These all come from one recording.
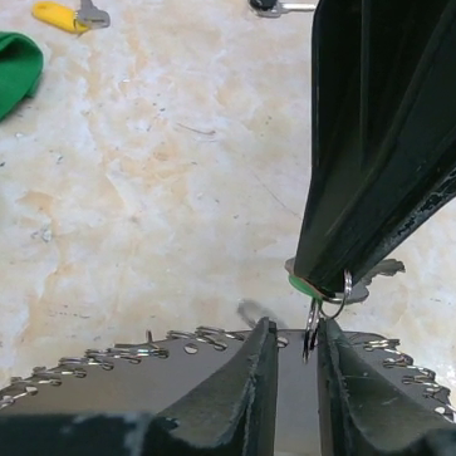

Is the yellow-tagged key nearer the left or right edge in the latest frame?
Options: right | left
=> left
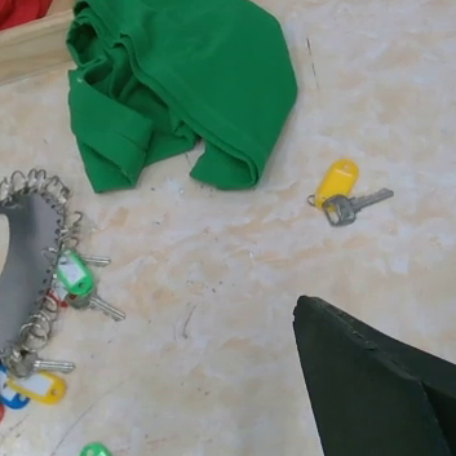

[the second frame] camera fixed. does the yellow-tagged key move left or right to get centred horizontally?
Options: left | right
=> left
